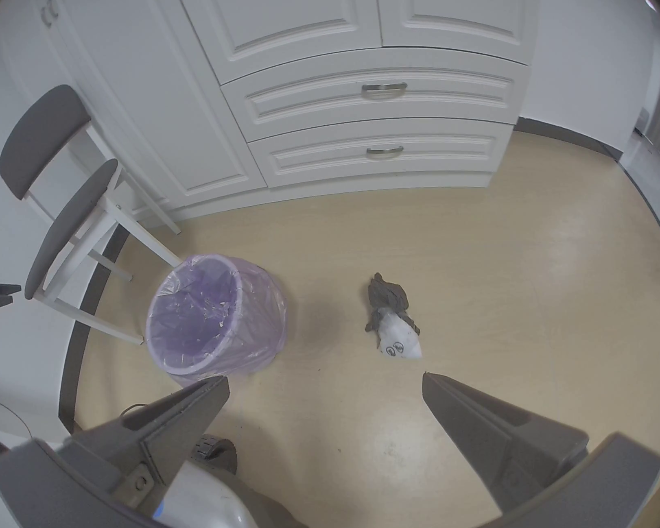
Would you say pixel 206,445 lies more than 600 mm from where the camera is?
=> Nope
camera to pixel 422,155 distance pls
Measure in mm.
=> 579 mm
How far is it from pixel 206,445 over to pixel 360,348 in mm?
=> 406 mm
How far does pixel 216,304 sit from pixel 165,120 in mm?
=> 577 mm
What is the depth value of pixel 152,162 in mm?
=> 569 mm
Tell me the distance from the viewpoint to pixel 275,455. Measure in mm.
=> 362 mm
